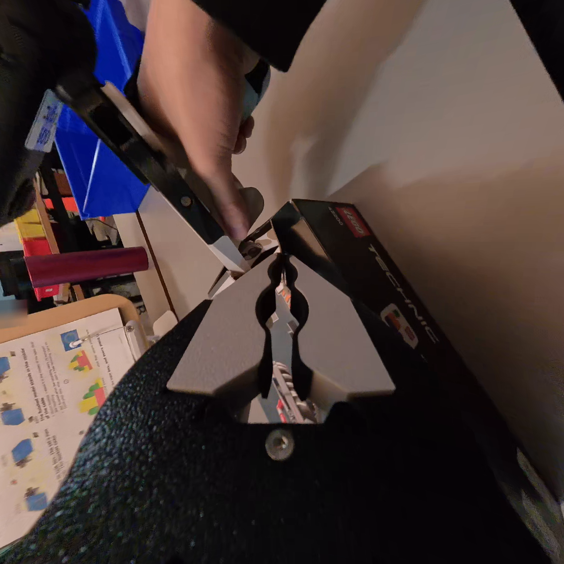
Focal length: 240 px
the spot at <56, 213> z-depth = 1557 millimetres.
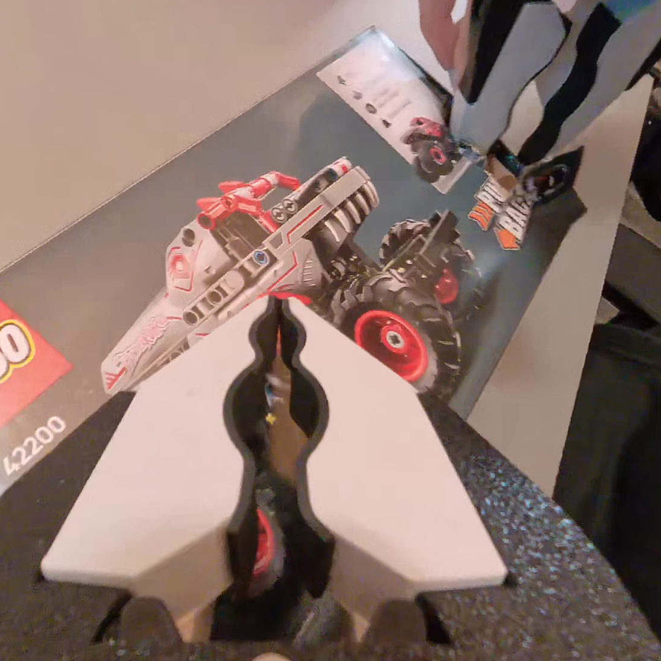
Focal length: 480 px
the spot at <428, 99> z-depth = 248 millimetres.
